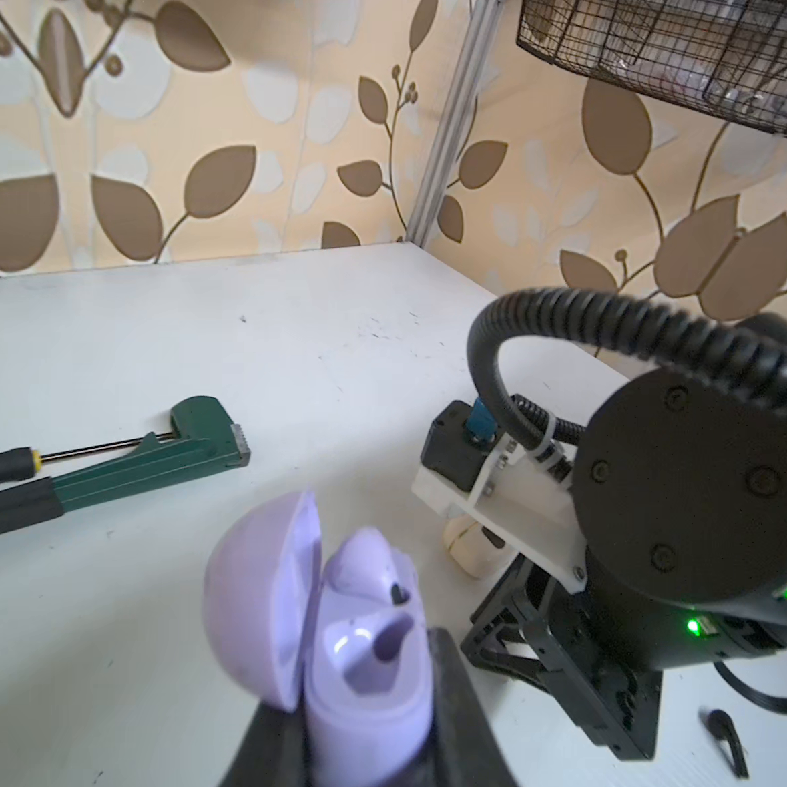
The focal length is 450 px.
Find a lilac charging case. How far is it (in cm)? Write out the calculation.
Position in the image: (311, 632)
Edges: (255, 694), (415, 571)
Size in pixels = sqrt((415 - 255)**2 + (694 - 571)**2) = 202 px
Physical size ~ 3.4 cm
Distance = focal length * physical size / size in pixels = 450 * 3.4 / 202 = 7.6 cm
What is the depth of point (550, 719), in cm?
25.6
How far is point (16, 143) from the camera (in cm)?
40.4
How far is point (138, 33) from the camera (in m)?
0.422
